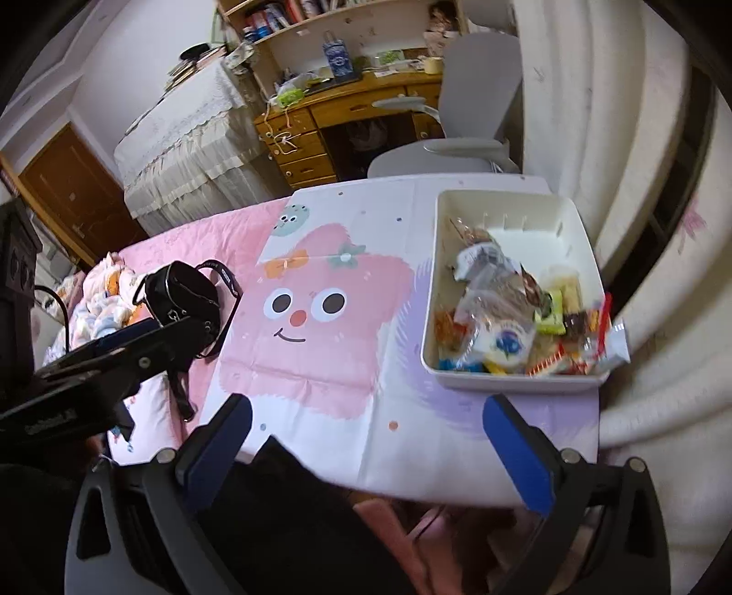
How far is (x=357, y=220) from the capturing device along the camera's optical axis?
586 mm

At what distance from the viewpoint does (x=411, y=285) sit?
0.466 metres

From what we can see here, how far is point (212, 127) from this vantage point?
3.852 ft

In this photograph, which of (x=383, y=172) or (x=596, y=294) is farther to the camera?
(x=383, y=172)

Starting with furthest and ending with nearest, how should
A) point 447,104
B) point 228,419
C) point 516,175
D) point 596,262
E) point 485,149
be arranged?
point 447,104
point 485,149
point 516,175
point 596,262
point 228,419

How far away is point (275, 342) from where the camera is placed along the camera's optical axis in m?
0.488

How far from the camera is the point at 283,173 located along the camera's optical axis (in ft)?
4.985

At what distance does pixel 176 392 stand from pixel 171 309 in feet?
0.760

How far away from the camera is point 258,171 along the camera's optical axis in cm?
144.4

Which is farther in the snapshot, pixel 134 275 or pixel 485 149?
pixel 134 275

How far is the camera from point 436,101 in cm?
99.0

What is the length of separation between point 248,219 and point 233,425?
1.037 m

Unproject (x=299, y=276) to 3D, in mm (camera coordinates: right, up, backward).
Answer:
(-136, 78, -551)

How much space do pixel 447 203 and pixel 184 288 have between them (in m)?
0.710

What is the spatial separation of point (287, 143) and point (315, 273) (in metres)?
1.207

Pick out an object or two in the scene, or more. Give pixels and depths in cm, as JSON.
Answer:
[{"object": "white bin", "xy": [559, 236], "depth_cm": 42.2}, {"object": "black handbag", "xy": [188, 298], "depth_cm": 67.5}, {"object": "pink cartoon-face cloth", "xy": [316, 330], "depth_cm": 47.5}]

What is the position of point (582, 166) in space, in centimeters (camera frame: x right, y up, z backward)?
(35.2, 24.3, -30.8)

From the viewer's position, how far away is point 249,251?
863 millimetres
